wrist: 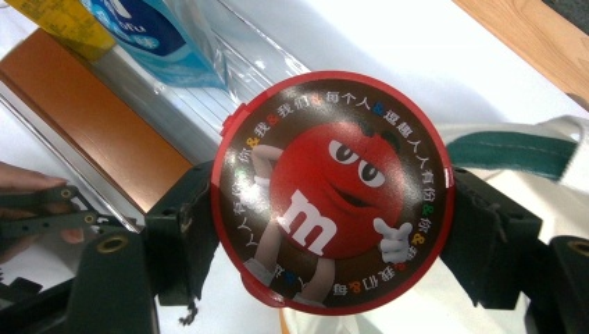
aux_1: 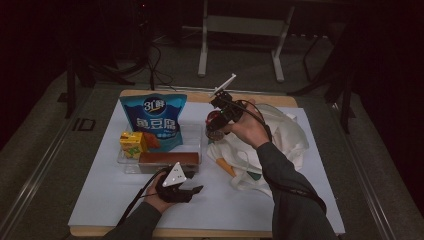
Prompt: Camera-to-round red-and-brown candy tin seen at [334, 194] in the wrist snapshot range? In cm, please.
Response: 8.4

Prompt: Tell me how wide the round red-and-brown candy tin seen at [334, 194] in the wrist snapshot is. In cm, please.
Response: 6.7

